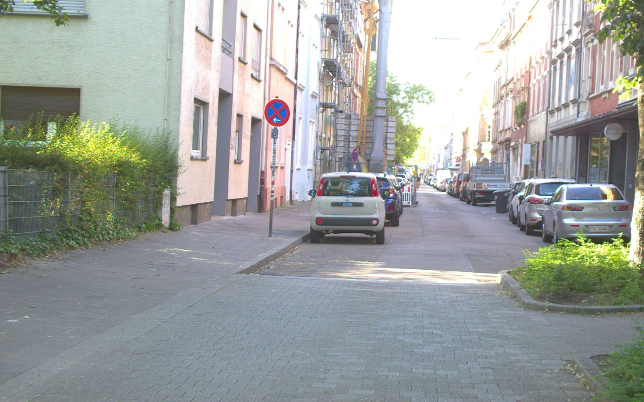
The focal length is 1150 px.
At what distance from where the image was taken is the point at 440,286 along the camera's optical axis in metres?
14.7

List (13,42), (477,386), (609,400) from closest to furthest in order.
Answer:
(609,400)
(477,386)
(13,42)

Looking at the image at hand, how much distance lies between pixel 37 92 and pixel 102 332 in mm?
15274

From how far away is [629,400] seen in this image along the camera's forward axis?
21.1ft

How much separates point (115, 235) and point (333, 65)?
40526 millimetres

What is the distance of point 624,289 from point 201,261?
6.29m

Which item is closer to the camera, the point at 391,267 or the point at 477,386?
the point at 477,386

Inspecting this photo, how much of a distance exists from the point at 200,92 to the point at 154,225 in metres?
4.32

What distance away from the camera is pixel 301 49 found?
4391 centimetres

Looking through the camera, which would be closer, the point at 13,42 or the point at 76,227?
the point at 76,227

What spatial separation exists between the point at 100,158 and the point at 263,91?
16835 millimetres

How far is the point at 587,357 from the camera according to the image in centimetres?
918

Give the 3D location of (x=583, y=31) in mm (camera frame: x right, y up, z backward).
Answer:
(12397, 7766, -54137)

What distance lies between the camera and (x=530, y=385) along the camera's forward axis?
301 inches

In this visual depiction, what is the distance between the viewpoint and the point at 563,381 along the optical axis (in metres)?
7.81

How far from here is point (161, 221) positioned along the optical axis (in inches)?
855

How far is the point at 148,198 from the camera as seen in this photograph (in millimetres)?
20290

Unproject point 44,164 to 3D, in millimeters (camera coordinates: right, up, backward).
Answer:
(-3856, 448, -16107)

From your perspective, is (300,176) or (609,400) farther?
(300,176)

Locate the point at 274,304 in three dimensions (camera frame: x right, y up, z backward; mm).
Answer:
(-463, -1098, -11846)

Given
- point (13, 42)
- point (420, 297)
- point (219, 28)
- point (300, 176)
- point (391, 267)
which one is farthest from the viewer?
point (300, 176)

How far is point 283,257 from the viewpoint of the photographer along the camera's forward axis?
63.6 feet

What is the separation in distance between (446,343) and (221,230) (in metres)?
15.1
